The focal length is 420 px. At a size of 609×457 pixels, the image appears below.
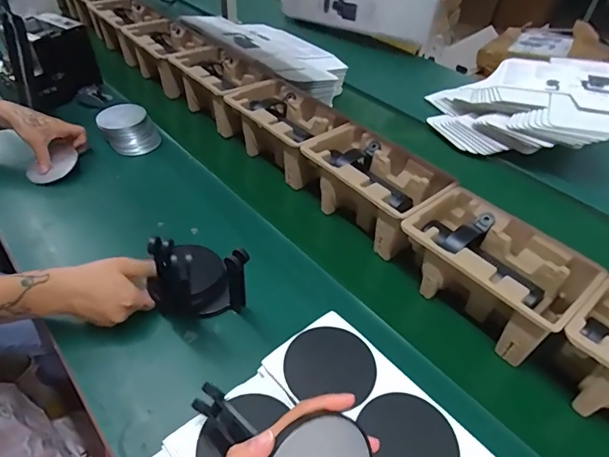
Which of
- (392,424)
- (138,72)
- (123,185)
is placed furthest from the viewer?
(138,72)

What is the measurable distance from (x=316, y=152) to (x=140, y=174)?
13.23 inches

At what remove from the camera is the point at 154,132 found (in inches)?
33.92

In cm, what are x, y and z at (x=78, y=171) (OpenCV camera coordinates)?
(-41.9, -10.5, 78.3)

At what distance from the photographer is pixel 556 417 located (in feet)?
1.762

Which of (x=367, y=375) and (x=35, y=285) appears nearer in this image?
(x=367, y=375)

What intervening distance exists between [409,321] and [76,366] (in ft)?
1.557

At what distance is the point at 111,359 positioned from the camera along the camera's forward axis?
1.742 ft

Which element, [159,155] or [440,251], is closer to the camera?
[440,251]

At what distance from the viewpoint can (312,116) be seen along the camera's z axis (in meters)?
0.829

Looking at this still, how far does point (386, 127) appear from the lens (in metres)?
1.643

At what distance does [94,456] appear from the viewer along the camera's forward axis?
1.006m

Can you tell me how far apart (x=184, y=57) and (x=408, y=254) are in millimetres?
672

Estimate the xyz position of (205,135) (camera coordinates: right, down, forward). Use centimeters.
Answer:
(-23.0, -21.5, 97.7)

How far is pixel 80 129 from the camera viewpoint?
0.793 metres

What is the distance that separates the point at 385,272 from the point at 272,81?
480 mm

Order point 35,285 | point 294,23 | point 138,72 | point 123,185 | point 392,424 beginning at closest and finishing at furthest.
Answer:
point 392,424 → point 35,285 → point 123,185 → point 138,72 → point 294,23

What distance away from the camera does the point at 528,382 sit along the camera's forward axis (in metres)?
0.558

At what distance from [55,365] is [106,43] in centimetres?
89.4

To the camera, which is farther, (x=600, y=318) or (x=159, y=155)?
(x=159, y=155)

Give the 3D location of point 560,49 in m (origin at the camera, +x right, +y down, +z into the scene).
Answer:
(1.391, -0.972, 2.287)

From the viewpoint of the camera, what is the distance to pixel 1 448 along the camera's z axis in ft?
2.432

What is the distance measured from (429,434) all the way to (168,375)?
12.02 inches
